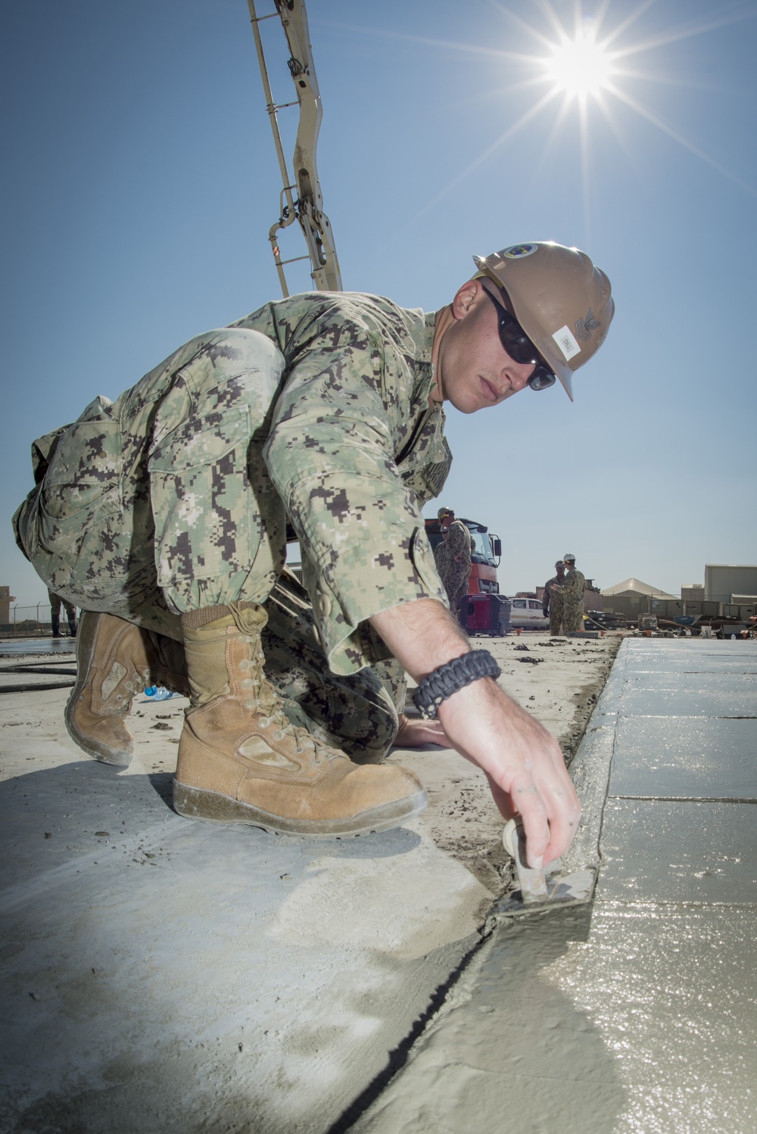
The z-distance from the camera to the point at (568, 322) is 1.32 m.
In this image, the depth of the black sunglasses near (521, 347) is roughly 1.28 m.
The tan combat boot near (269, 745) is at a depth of 0.97 m.
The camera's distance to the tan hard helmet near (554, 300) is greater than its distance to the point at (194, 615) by 0.30 m.
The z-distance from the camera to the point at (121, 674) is 1.26 m.
